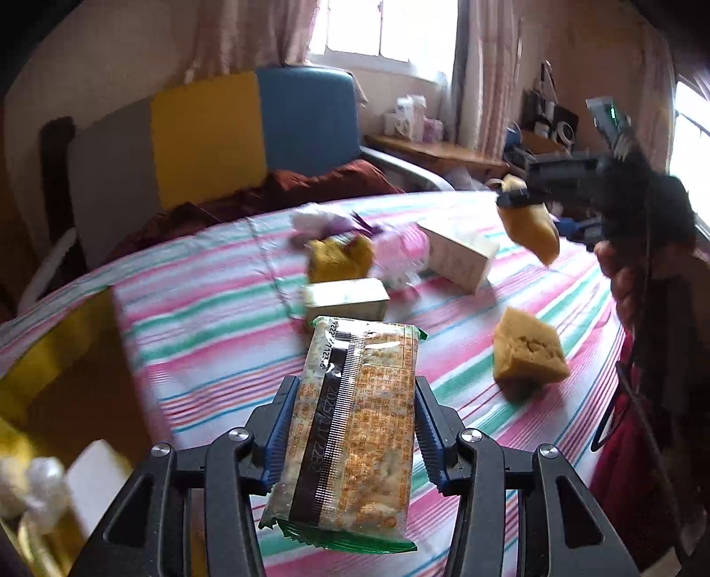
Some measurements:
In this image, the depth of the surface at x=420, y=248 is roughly 260 millimeters.
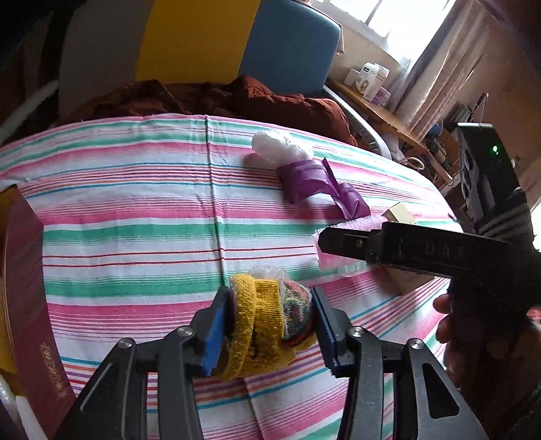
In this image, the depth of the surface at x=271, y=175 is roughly 232 millimeters.
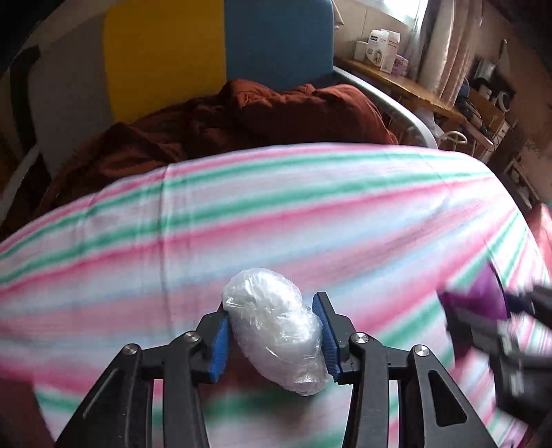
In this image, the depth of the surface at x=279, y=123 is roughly 303 millimeters.
